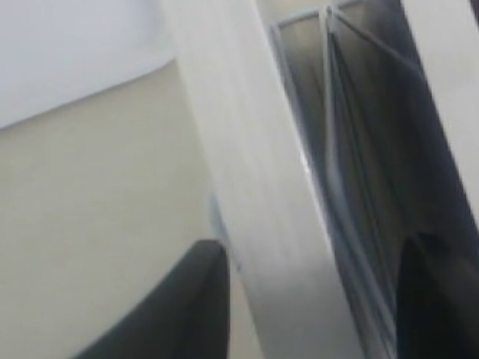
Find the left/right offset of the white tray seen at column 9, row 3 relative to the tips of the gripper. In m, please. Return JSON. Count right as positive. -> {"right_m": -0.158}
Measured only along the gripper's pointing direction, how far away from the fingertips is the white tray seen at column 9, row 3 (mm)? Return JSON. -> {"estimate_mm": 264}
